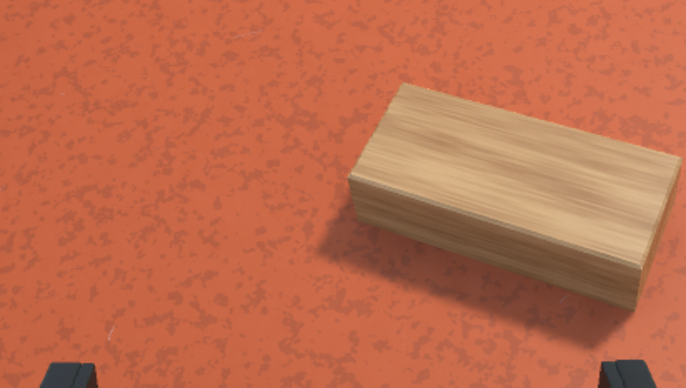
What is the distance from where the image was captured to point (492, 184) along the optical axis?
29.0 centimetres

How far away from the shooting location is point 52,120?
36.9cm

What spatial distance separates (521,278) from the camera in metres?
0.300

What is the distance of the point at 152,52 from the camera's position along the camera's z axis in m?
0.382

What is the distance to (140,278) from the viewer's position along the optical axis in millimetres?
322

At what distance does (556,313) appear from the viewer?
0.956ft

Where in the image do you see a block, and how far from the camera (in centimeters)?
(516, 194), 28.7 centimeters
